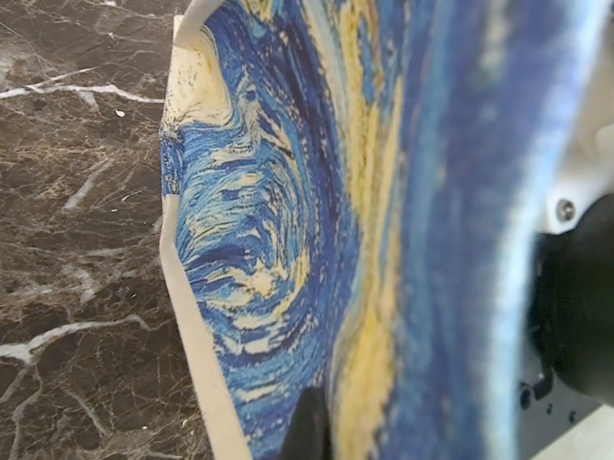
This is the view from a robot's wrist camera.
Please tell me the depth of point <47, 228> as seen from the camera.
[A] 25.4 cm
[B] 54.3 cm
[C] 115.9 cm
A
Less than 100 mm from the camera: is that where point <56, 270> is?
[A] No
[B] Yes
A
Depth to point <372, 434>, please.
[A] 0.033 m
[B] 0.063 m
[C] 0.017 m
B
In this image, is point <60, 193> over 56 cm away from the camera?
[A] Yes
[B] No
B
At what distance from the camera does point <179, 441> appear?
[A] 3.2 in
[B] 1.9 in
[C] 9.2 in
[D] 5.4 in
C
